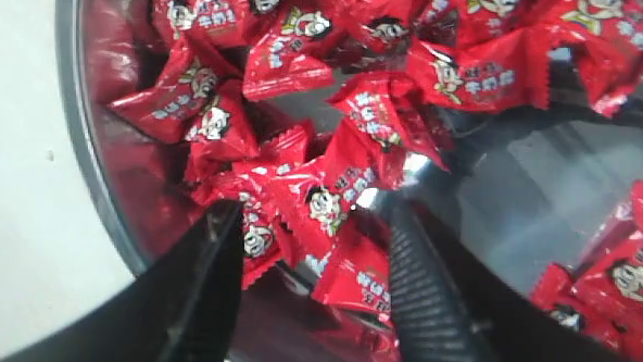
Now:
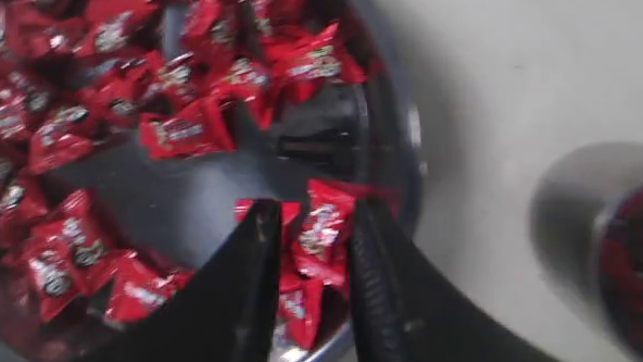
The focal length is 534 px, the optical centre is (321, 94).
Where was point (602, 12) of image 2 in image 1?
out of view
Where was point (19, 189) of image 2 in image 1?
[222, 115]
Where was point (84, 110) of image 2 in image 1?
[325, 21]
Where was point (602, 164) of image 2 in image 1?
out of view
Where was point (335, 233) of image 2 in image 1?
out of view
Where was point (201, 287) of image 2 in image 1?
on the gripper
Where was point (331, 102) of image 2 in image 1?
out of view
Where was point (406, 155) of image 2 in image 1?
out of view
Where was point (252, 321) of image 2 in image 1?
on the gripper
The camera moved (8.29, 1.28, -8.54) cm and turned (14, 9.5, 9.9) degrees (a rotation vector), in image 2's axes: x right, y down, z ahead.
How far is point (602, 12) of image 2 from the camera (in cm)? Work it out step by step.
In image 1: out of view, so can't triangulate
Estimated depth ~ 23.8 cm
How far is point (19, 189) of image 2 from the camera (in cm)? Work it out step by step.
In image 1: (222, 115)
Lens distortion: small
Without the rotation = (222, 115) rotated by (-14, -9.5, -9.9) degrees = (137, 280)
Parallax in x = 137 - 19 = 118 px
Pixels from centre = 137 - 321 = -184 px
Depth = (focal length * move right - pixels from centre * move ahead) / parallax = (534 * 8.29 - (-184) * (-8.54)) / 118 = (4426.86 - 1571.36) / 118 = 2855.5 / 118 = 24.2 cm
